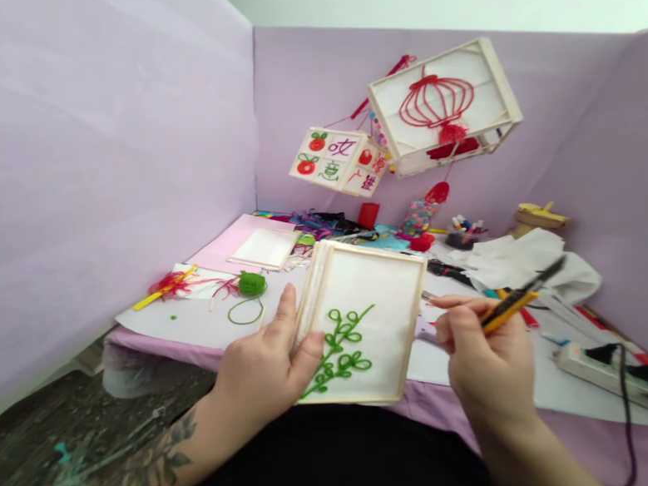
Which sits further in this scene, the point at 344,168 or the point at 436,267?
the point at 436,267

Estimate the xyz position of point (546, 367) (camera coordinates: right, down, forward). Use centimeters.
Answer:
(31.1, 23.3, 39.4)

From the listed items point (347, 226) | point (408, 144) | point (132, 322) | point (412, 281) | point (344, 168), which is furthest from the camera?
point (347, 226)

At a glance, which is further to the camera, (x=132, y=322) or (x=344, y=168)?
(x=344, y=168)

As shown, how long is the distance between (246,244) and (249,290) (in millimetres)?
209

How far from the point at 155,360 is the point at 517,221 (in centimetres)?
82.4

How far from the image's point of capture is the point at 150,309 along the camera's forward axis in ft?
1.331

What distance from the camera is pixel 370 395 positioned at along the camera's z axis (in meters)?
0.265

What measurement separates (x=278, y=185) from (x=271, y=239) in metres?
0.312

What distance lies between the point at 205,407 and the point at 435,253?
25.47 inches

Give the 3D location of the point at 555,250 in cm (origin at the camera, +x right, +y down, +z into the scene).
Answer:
(45.9, 1.9, 55.8)

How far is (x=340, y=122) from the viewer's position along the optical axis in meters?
0.659

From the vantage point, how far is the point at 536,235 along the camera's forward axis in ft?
1.919

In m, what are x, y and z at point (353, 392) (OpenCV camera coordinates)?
(0.028, 0.193, 0.258)

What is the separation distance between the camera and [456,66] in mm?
459

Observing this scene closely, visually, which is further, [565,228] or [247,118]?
[247,118]

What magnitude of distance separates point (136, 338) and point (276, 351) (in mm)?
282

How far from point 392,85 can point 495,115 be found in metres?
0.190

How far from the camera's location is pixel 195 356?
1.150 feet

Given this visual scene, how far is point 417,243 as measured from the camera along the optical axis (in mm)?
707

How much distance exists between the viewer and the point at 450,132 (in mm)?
457

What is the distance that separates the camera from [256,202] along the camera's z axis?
87.5 centimetres

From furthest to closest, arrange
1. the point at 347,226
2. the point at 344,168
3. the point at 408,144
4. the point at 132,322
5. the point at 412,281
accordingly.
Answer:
the point at 347,226 > the point at 344,168 > the point at 408,144 > the point at 132,322 > the point at 412,281
